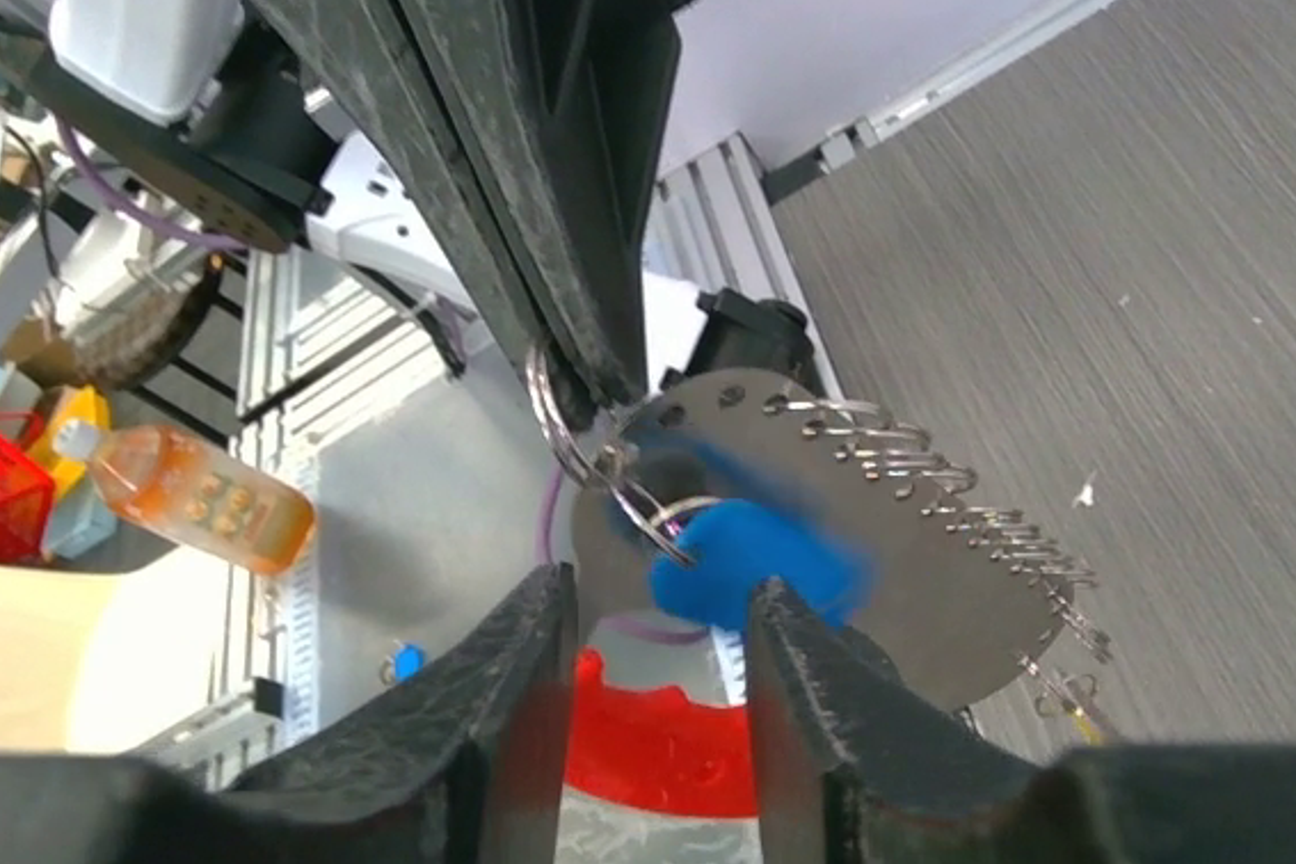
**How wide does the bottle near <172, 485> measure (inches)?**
3.0 in

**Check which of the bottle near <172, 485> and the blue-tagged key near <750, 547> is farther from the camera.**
the bottle

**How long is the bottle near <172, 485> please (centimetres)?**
20.3 cm

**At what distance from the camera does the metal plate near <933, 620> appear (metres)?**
0.160 m

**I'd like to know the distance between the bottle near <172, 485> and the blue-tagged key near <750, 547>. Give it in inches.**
28.2 in

